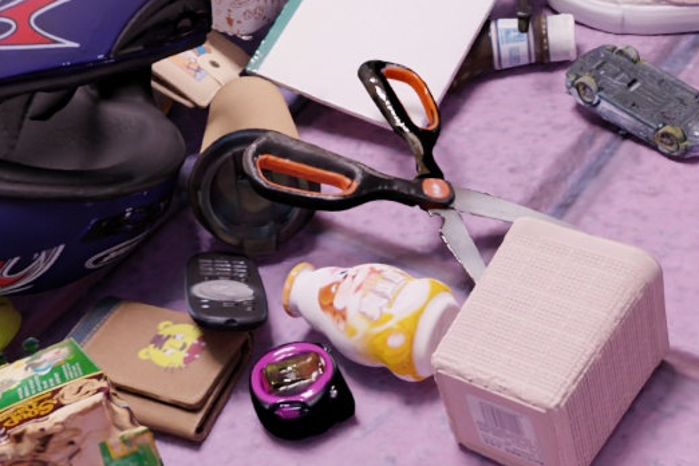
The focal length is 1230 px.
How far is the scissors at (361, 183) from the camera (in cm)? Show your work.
Edge pixels: (240, 156), (565, 226)
Physical span across the line of sight: about 21.8 cm
Span in pixels = sqrt((565 - 240)^2 + (226 - 156)^2) = 332 px
Distance from the camera = focal length * physical span / span in pixels = 1230 * 21.8 / 332 = 80.8 cm
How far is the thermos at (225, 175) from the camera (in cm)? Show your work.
Edge pixels: (230, 81), (264, 257)
Physical span across the line of sight: about 13.0 cm
Span in pixels = sqrt((264 - 230)^2 + (257 - 81)^2) = 179 px
Distance from the camera = focal length * physical span / span in pixels = 1230 * 13.0 / 179 = 89.3 cm
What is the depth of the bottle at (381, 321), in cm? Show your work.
Edge pixels: (285, 279), (443, 337)
Physical span across the line of sight: about 10.3 cm
Span in pixels = sqrt((443 - 285)^2 + (337 - 279)^2) = 168 px
Distance from the camera = focal length * physical span / span in pixels = 1230 * 10.3 / 168 = 75.4 cm
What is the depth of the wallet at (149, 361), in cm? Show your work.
Edge pixels: (69, 333), (236, 383)
Physical span across the line of sight: about 11.1 cm
Span in pixels = sqrt((236 - 69)^2 + (383 - 333)^2) = 174 px
Distance from the camera = focal length * physical span / span in pixels = 1230 * 11.1 / 174 = 78.5 cm
